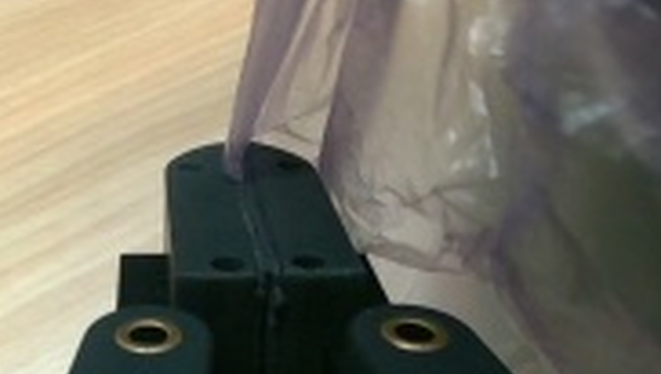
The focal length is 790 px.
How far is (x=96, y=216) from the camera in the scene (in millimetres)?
242

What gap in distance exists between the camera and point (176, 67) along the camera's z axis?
283 millimetres

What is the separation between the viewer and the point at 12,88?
10.57 inches

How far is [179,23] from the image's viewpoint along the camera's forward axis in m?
0.30

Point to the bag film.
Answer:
(495, 74)

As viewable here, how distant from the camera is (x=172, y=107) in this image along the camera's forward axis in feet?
0.89

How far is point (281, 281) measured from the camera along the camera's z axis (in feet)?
0.28

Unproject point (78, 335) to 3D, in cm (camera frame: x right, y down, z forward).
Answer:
(-7.2, 4.3, 21.8)

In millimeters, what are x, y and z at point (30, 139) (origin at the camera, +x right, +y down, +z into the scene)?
(-102, -16, 257)

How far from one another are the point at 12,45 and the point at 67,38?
0.068 feet

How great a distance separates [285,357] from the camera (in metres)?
0.09

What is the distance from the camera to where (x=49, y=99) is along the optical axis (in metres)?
0.27
